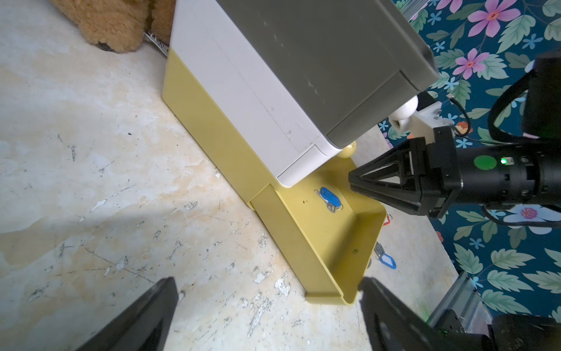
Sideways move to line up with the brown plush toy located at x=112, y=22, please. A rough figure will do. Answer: Left by 18 centimeters.
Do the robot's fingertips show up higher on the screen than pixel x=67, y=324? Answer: Yes.
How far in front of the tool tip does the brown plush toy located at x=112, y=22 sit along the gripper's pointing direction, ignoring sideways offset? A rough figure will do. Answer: 21 centimeters.
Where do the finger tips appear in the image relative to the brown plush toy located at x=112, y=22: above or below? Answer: Below.
